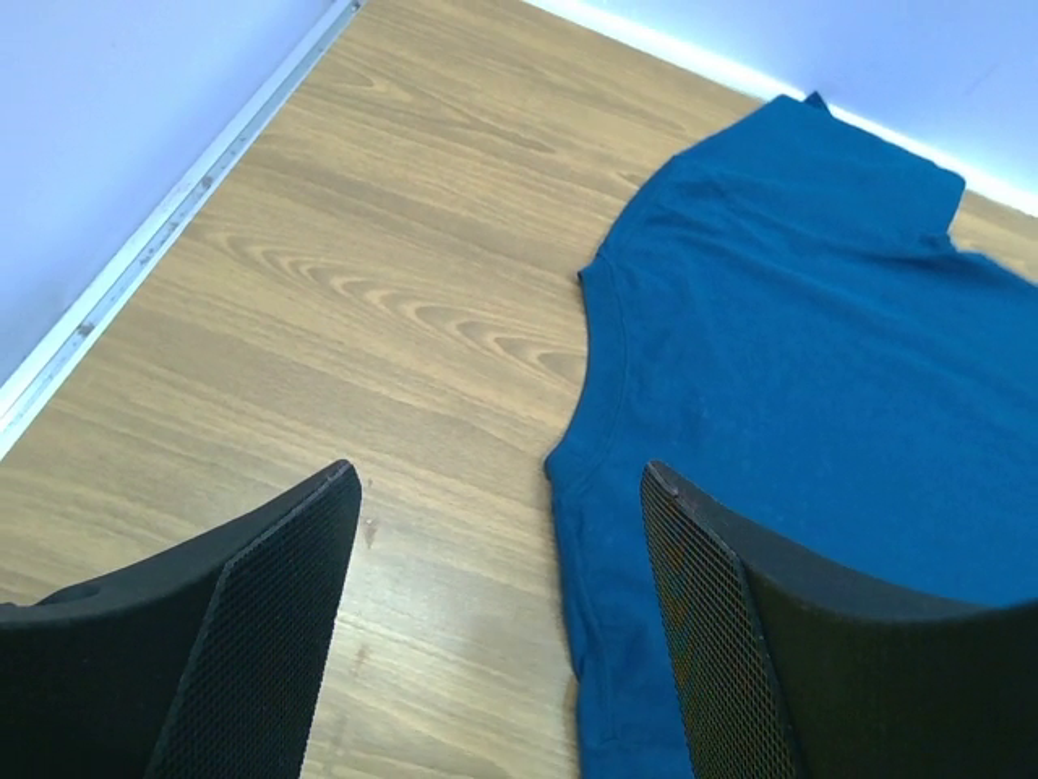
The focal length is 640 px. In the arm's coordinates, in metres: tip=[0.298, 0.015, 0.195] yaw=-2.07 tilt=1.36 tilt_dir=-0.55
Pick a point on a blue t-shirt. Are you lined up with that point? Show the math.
Blue t-shirt: pixel (802, 348)
Going straight down, the gripper lands at: (433, 606)
Offset right in the picture ≈ 0.229 m
Offset up in the picture ≈ 0.167 m
Picture right, in the arm's axes = (cos(yaw), sin(yaw)) = (cos(-2.07), sin(-2.07)) = (-0.479, -0.878)
Picture up, in the arm's axes = (-sin(yaw), cos(yaw)) = (0.878, -0.479)
Move = offset right × picture right + offset up × picture up = 0.229 × (-0.479, -0.878) + 0.167 × (0.878, -0.479) = (0.037, -0.281) m
New position = tip + move = (0.298, 0.015) + (0.037, -0.281) = (0.335, -0.266) m
Distance to move = √(0.037² + (-0.281)²) = 0.283 m
Lined up (within 0.02 m)? 0.283 ≥ 0.02, so no
